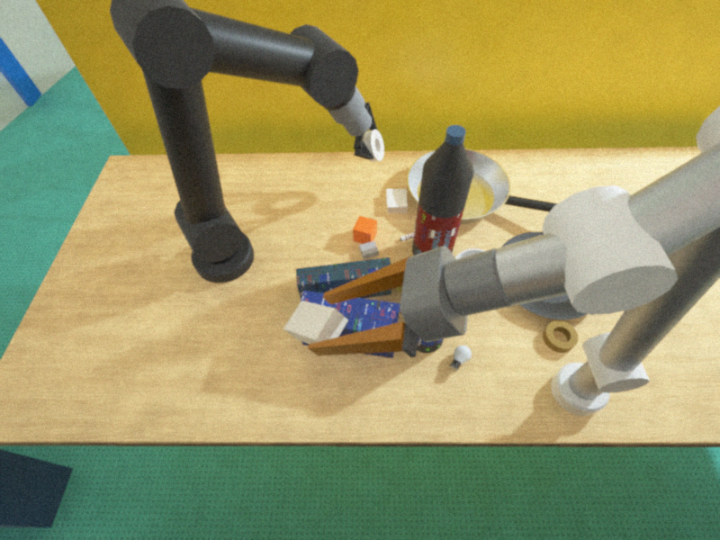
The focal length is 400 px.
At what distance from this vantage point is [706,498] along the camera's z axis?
127.2 cm

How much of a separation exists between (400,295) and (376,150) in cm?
33.9

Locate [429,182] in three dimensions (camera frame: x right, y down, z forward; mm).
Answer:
(119, -150, 691)

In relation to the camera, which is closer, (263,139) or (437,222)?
(437,222)

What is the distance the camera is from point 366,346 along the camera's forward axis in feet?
1.238

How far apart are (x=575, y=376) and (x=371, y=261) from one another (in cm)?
40.1

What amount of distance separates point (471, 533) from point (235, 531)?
72.6 centimetres

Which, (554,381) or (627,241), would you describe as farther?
(554,381)

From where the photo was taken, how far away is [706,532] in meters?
1.222

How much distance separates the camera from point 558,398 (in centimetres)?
69.0

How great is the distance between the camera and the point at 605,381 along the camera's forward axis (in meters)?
0.571

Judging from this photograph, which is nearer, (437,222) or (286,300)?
(437,222)

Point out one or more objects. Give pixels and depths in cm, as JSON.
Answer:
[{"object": "block", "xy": [368, 250], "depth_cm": 87.6}]

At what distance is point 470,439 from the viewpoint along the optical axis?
67.0 cm

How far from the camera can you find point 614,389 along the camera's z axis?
0.588 m

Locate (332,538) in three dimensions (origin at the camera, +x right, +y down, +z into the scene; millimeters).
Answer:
(-84, 821, 1236)

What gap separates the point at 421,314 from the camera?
0.336m

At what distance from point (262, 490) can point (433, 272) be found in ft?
4.139
